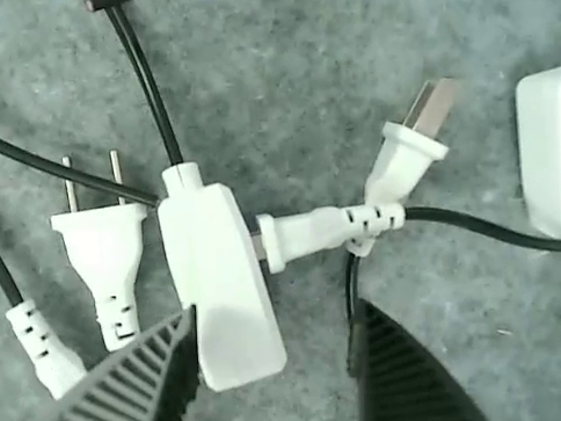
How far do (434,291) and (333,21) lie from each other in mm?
85

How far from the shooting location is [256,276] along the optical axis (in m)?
0.130

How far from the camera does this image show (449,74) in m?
0.154

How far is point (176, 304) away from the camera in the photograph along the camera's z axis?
0.151 m

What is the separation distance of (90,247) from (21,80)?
0.047 m

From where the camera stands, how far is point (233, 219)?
128 millimetres

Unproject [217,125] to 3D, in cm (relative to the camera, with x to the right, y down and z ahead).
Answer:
(-1.7, -2.3, 14.3)

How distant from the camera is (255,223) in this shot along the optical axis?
150mm

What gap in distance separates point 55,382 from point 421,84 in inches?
5.14

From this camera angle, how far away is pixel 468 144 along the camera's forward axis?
0.525 feet

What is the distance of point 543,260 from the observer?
0.567ft

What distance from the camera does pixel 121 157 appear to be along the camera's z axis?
0.141 m

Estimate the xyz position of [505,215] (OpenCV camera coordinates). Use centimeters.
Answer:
(6.8, 0.1, 16.7)

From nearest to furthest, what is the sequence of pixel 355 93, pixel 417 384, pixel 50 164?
pixel 417 384, pixel 50 164, pixel 355 93

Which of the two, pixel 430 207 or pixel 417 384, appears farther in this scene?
pixel 430 207

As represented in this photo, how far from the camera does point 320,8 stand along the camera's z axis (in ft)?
0.469

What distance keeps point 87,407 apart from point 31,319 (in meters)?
0.060

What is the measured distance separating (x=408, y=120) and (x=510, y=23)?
0.039 metres

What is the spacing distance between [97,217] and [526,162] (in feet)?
0.408

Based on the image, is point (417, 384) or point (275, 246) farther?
point (275, 246)

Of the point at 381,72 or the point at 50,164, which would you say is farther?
the point at 381,72

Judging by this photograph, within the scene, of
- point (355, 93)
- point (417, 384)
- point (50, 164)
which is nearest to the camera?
point (417, 384)

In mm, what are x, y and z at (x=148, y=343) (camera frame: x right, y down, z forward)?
(-27, 27, 105)
